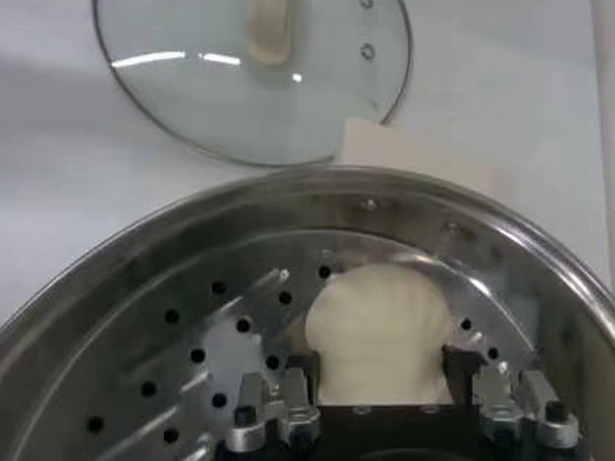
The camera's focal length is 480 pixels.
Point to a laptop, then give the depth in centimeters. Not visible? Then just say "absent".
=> absent
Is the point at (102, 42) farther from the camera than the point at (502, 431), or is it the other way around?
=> The point at (102, 42).
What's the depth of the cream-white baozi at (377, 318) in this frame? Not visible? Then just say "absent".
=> 24.5 centimetres.
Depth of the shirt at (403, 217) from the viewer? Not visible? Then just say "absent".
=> absent
